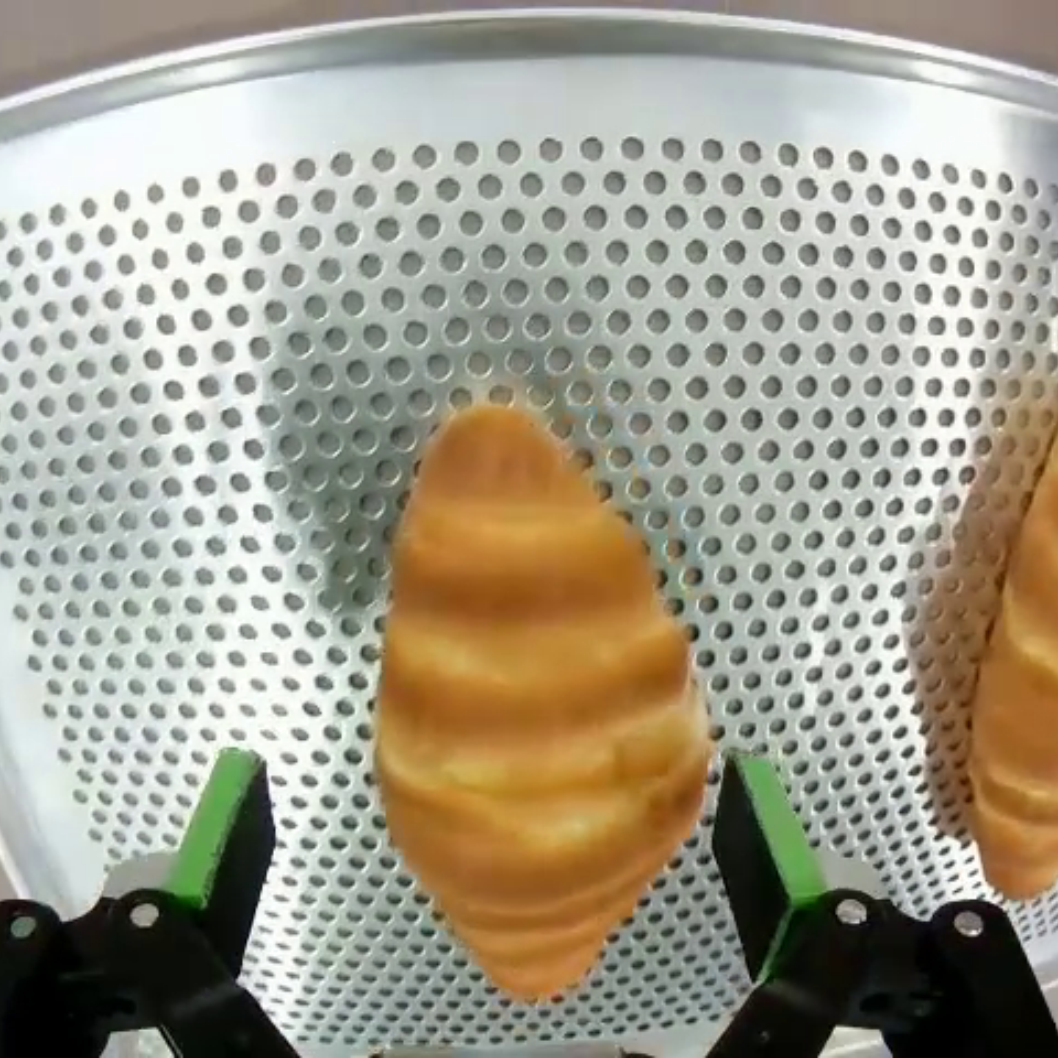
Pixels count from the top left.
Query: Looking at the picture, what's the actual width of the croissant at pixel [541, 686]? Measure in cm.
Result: around 6.3cm
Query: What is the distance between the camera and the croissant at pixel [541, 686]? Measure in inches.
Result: around 5.3in
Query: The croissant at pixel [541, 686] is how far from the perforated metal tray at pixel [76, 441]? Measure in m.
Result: around 0.114m
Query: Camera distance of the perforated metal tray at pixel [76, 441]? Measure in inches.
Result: around 6.3in
